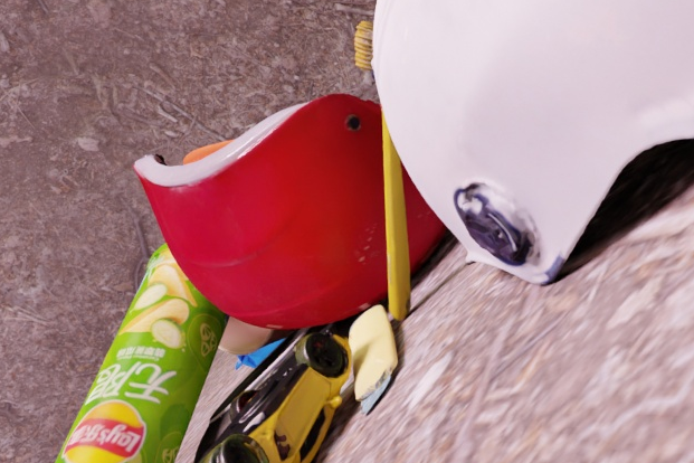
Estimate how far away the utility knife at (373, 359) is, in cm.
53.0
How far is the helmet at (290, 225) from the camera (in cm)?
70.8
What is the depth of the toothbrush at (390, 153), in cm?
52.7
